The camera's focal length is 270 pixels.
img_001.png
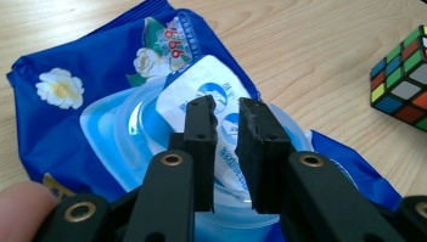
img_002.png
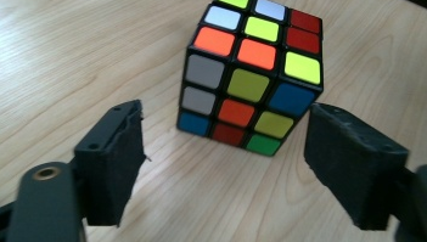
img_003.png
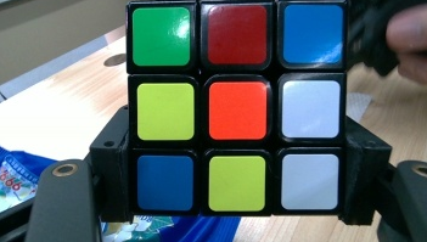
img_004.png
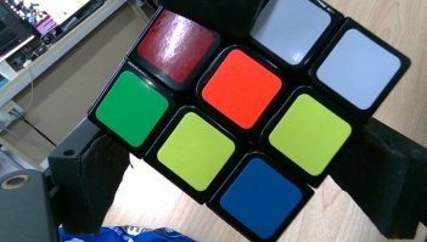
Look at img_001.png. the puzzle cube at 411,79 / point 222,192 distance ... 19.2 cm
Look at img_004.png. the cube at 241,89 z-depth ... 6.6 cm
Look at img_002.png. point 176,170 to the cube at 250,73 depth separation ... 2.3 cm
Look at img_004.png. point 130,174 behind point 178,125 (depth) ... 25.3 cm
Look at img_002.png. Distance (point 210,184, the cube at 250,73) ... 5.8 cm
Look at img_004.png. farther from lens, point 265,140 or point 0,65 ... point 0,65
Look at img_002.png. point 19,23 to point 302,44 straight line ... 18.4 cm
